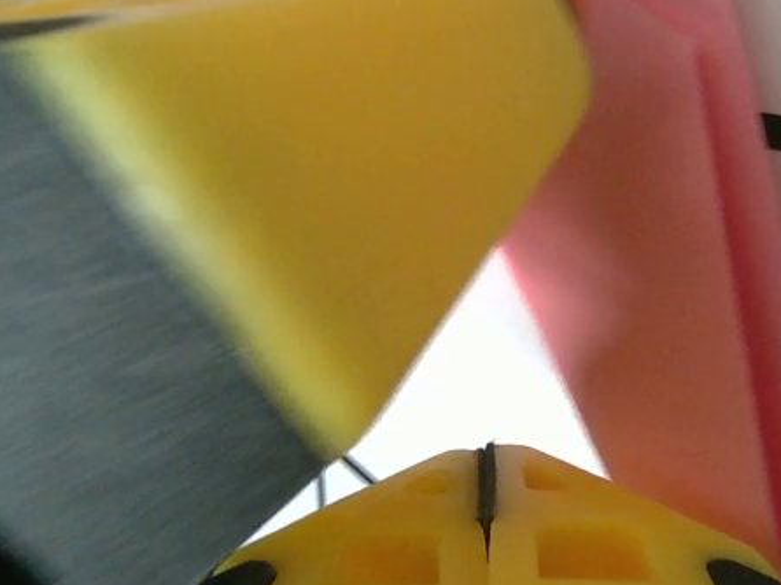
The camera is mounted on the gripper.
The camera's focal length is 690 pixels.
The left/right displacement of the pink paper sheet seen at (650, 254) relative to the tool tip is 2.2 cm to the right.
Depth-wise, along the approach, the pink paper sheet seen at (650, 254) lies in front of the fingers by 1.5 cm.
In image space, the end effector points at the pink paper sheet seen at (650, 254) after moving up.
